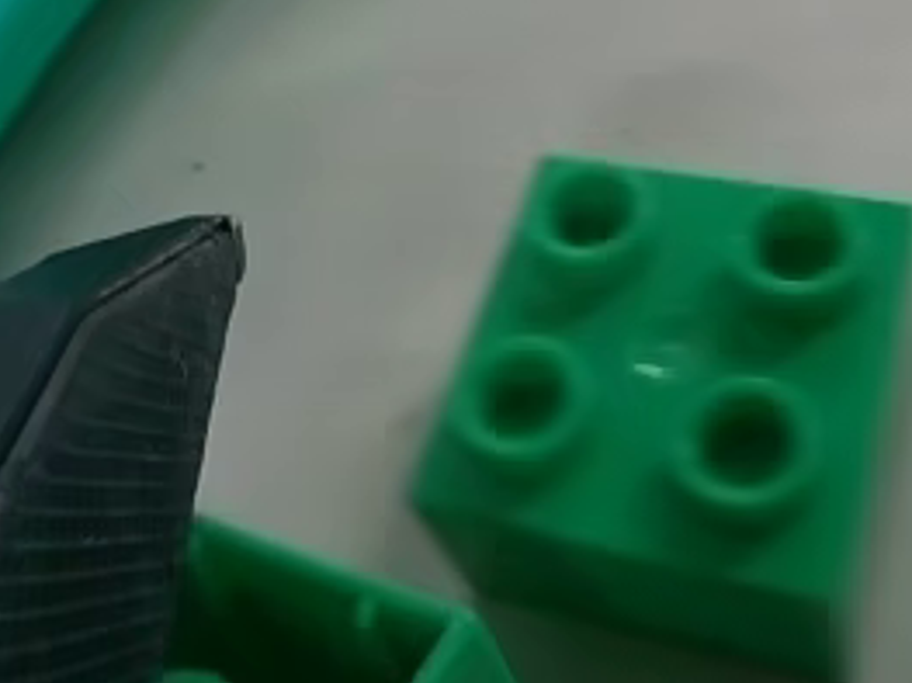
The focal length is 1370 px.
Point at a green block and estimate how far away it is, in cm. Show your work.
Pixel: (657, 445)
Edges: (623, 626), (702, 179)
Apparent span = √((702 − 623)² + (626 − 179)²) = 454 px
True span ≈ 3.6 cm
Depth = focal length × true span / apparent span = 1370 × 3.6 / 454 = 10.9 cm
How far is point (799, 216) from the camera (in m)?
0.107
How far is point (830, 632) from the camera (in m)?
0.096
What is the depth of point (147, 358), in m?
0.082
